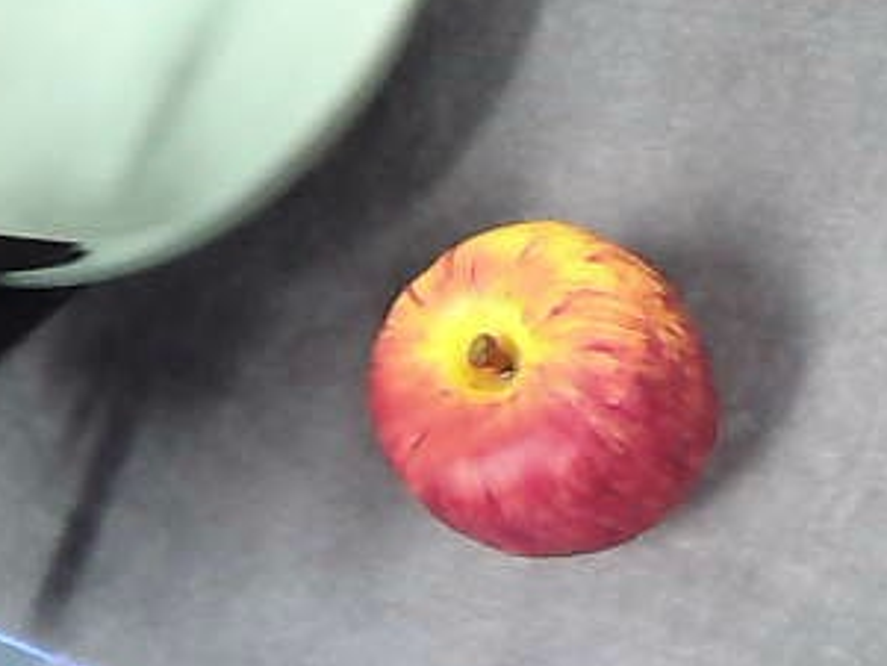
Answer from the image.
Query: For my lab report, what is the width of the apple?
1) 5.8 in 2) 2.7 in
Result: 2
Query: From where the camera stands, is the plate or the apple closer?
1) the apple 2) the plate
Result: 1
